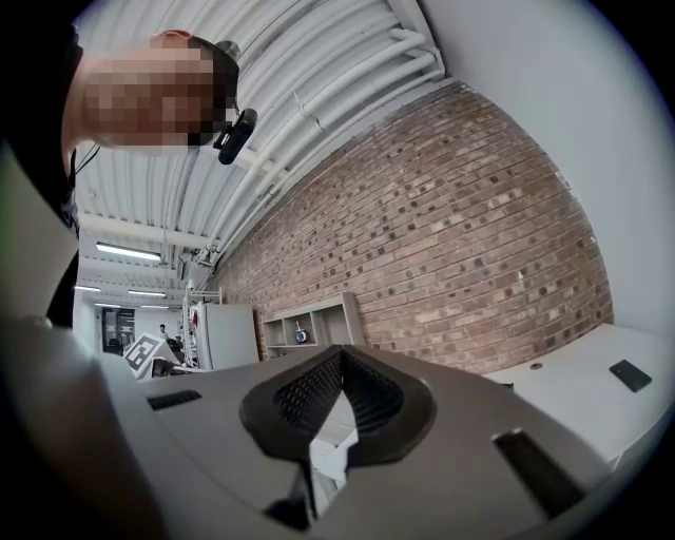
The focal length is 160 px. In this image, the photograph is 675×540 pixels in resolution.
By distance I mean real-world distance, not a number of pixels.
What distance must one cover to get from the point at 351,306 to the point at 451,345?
1.808 feet

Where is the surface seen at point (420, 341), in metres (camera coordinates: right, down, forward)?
(0.396, 0.365, 0.708)

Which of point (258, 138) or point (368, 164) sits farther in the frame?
point (258, 138)

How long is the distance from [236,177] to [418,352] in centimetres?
235.2

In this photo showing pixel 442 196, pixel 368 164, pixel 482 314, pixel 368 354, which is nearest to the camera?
pixel 368 354

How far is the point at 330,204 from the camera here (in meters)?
1.169

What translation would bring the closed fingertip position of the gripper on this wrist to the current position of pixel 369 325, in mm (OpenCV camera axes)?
(173, 276, 772)

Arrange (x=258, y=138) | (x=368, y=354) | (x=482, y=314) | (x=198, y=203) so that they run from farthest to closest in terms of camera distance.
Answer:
(x=198, y=203) > (x=258, y=138) > (x=482, y=314) > (x=368, y=354)

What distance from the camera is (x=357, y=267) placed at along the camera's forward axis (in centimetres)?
97.2

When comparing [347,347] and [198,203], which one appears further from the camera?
[198,203]

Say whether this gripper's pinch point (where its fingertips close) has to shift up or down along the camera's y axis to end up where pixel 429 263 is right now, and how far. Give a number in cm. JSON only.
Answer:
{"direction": "up", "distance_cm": 7.7}

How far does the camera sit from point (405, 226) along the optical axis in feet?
2.694

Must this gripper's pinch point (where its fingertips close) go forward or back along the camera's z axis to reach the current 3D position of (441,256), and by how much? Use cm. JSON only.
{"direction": "forward", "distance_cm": 59.3}

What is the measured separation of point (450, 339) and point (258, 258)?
6.269 ft

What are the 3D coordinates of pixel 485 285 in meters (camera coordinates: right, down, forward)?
(0.646, 0.077, 0.567)

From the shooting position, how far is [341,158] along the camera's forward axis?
117.2 centimetres

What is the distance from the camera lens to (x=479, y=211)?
60.1cm

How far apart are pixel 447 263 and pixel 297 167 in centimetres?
140.1

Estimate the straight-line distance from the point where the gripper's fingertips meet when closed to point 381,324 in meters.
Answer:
0.811

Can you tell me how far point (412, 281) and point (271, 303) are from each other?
1.307 metres

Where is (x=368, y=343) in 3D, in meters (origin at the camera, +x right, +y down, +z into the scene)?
(0.162, 0.437, 0.868)

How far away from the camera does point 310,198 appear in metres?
1.318

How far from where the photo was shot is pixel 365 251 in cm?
95.1

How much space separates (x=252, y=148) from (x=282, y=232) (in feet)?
3.224

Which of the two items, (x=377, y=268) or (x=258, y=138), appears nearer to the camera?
(x=377, y=268)

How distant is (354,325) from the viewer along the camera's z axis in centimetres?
84.4

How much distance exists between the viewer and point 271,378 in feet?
0.202
